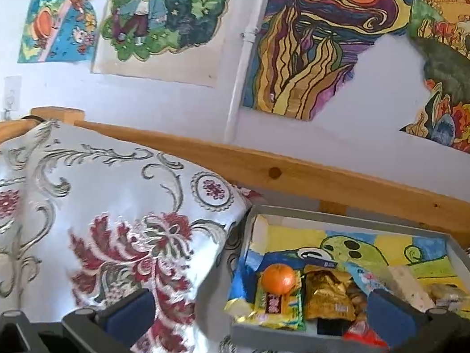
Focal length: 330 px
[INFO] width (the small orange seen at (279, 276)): 3.8 centimeters
